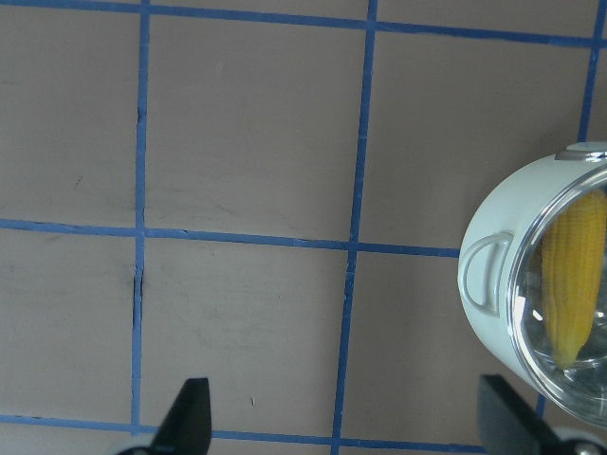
Which is closer to your fingertips, the pot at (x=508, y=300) or the corn?

Between the corn and the pot, the end-of-arm tool is nearest to the pot.

What's the straight-line gap from fingertip to the lid at (x=557, y=282)? No need to be exact.

The separation between the fingertips and the lid at (x=557, y=282) measures 346 mm.

